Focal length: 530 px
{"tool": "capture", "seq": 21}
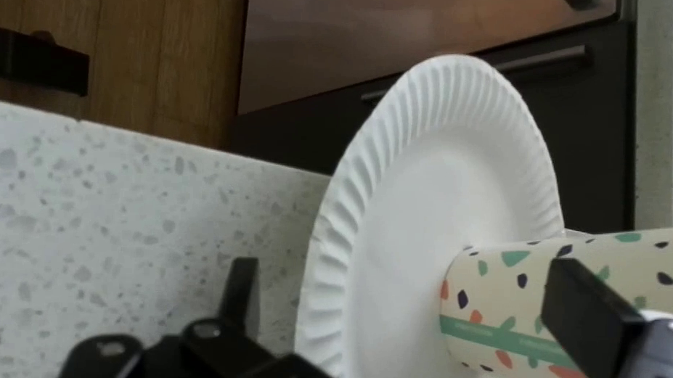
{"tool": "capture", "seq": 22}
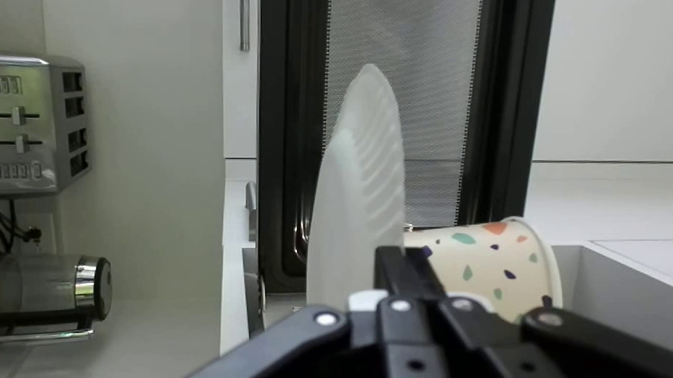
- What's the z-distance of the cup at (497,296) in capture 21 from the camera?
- Approximately 8.9 in.
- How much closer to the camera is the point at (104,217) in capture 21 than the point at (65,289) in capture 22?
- 32.6 in.
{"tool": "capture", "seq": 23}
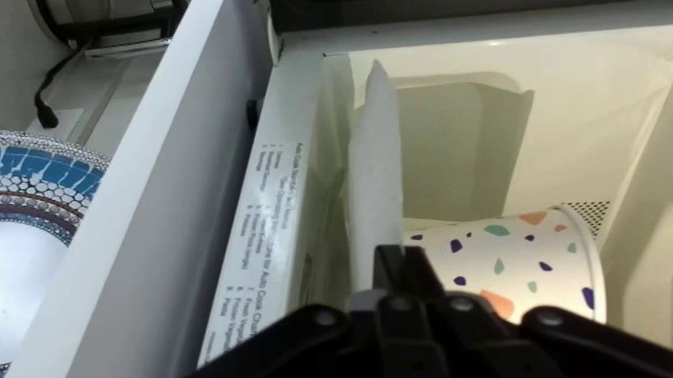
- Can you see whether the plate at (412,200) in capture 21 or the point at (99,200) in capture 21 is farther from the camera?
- The plate at (412,200) in capture 21.
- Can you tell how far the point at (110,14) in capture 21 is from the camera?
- Approximately 39.3 in.
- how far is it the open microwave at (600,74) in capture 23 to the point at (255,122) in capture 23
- Approximately 7.8 in.
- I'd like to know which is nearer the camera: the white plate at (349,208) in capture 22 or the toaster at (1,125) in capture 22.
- The white plate.
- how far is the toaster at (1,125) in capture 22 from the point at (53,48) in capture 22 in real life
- Approximately 13.1 in.
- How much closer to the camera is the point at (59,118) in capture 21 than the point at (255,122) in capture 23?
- 7.5 in.
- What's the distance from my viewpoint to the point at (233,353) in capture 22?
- Approximately 4.1 in.
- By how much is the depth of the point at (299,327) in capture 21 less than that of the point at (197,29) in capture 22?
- 40.5 in.
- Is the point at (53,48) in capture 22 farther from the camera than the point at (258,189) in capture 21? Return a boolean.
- True
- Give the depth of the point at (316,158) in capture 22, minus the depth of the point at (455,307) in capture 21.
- 9.9 in.
